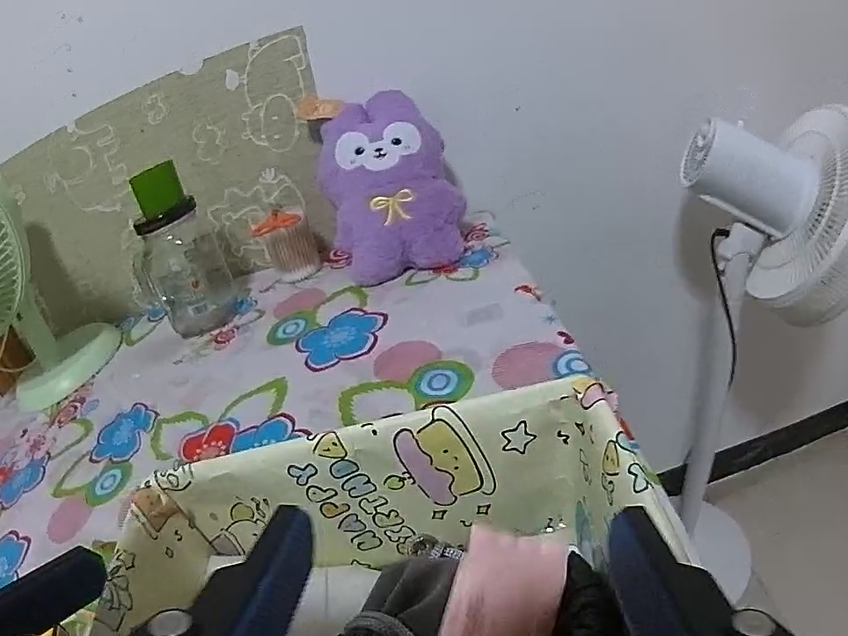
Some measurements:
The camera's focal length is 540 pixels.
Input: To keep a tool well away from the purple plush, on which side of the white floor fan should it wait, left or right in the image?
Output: right
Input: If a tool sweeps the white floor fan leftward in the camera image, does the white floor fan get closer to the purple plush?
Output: yes
